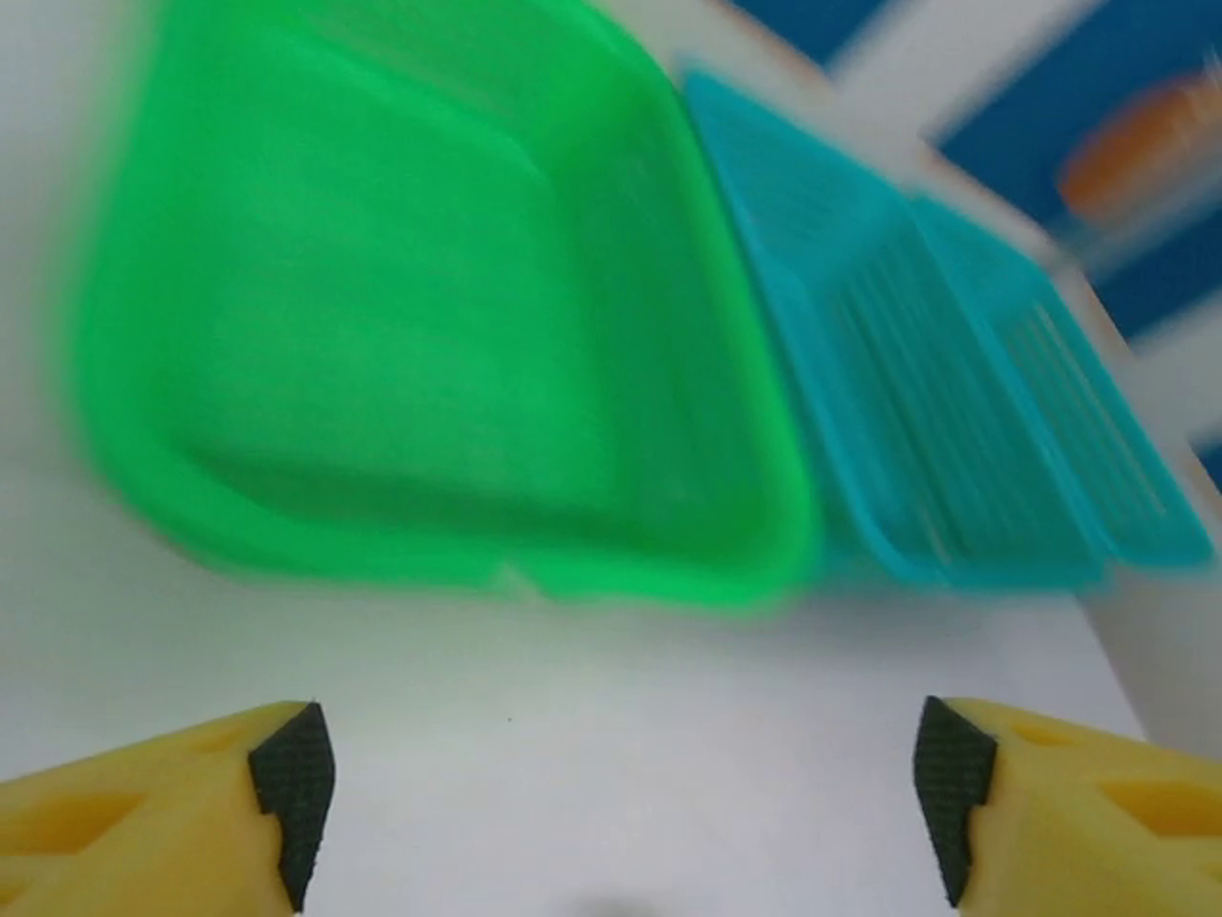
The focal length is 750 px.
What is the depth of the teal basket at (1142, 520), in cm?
62.0
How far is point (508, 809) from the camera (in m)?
0.28
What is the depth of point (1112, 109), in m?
0.64
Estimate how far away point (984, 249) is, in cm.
72.4
